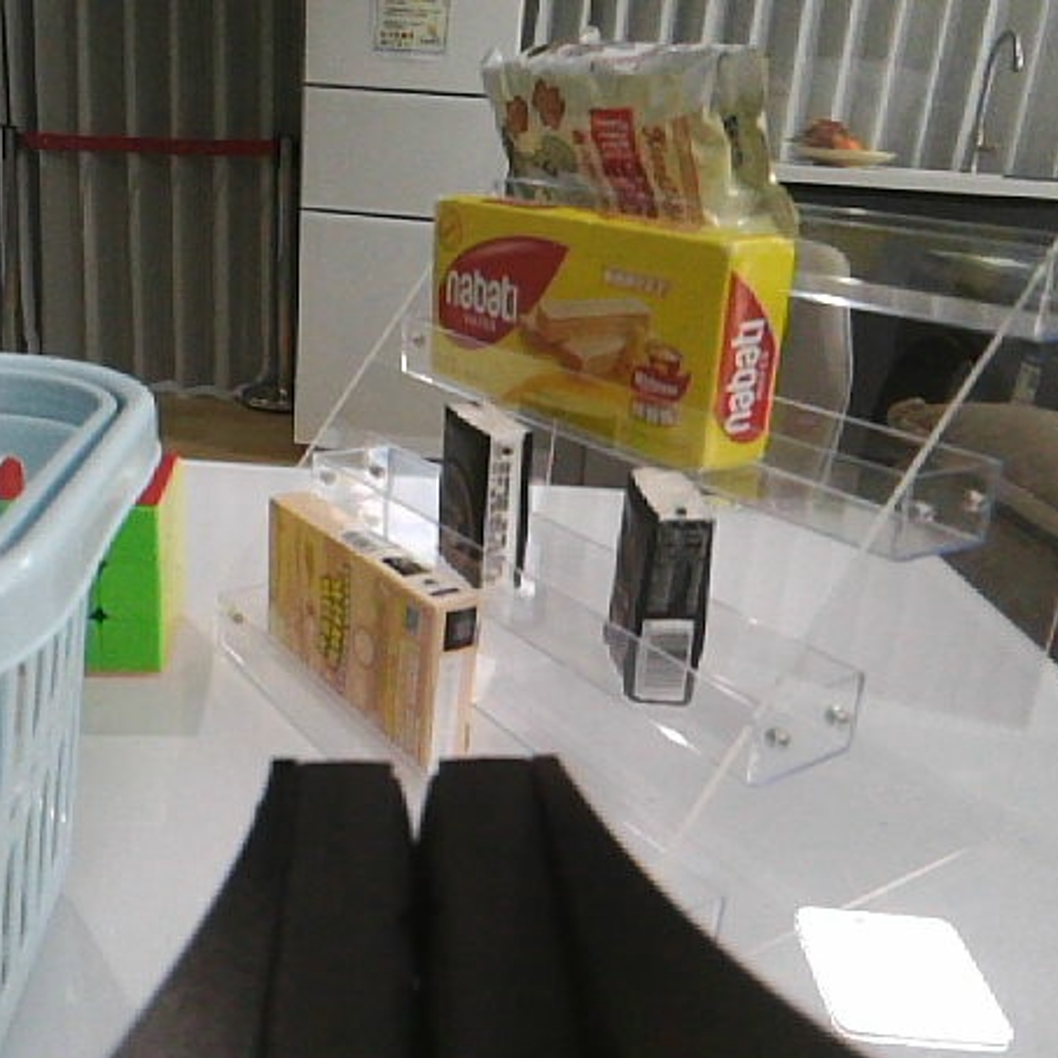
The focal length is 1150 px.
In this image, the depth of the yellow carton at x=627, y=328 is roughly 48.6 centimetres.
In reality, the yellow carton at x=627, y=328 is 9.5 centimetres wide.
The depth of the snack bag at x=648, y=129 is 50.2 centimetres.
